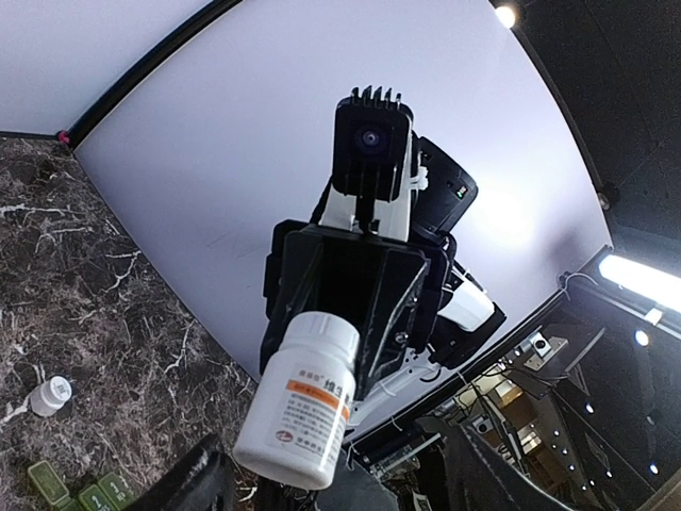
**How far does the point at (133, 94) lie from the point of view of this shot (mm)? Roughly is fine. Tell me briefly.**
About 664 millimeters.

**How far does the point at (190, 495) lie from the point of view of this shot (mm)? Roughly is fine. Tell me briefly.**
About 61 millimeters.

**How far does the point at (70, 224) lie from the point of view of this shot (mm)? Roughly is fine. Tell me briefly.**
About 489 millimeters.

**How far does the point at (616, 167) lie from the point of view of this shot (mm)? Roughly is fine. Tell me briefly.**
About 2483 millimeters.

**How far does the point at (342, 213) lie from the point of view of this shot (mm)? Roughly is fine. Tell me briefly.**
About 209 millimeters.

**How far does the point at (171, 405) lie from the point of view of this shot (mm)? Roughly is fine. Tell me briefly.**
About 463 millimeters.

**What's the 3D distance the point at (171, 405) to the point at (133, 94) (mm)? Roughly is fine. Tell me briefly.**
Looks like 637 millimeters.

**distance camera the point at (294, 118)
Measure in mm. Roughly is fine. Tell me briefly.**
About 700 millimeters.

